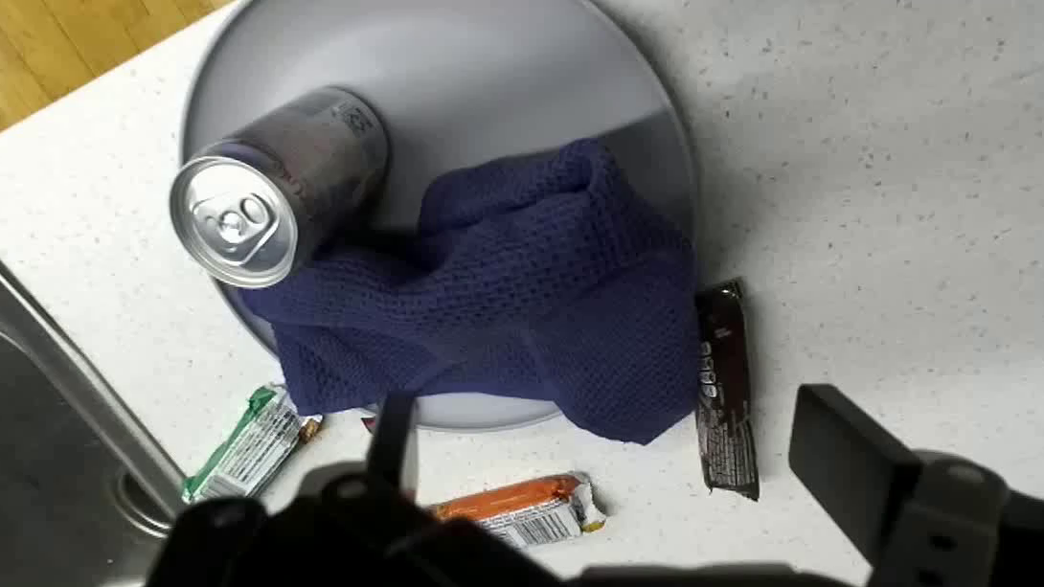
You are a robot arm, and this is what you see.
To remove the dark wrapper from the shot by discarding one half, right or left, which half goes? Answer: right
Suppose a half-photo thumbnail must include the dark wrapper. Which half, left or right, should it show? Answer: right
